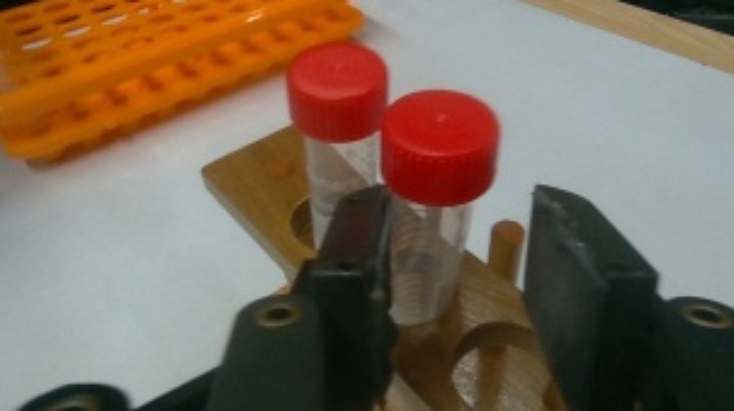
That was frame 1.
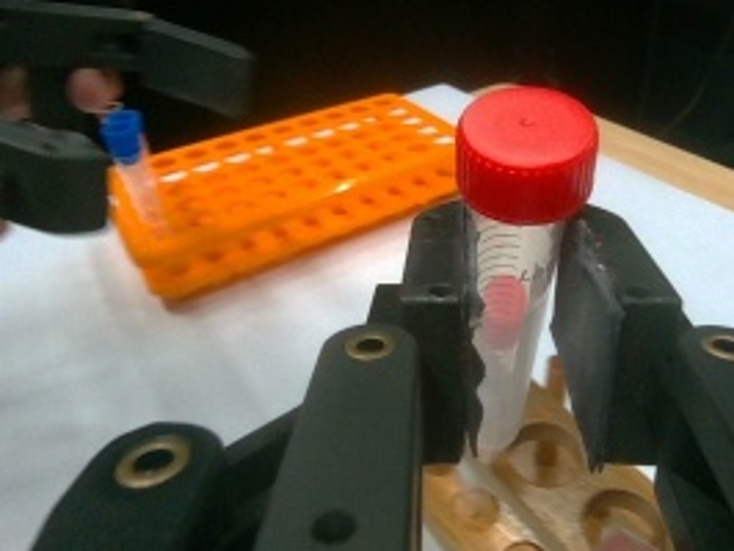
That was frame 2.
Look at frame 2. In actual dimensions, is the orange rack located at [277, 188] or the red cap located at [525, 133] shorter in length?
The red cap

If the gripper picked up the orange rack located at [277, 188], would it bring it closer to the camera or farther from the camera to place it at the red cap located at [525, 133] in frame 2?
Closer

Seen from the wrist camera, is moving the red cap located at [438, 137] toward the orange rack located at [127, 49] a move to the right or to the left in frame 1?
Left

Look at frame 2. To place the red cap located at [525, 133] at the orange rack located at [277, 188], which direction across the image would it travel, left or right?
Left

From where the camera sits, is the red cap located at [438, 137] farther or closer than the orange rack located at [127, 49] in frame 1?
Closer

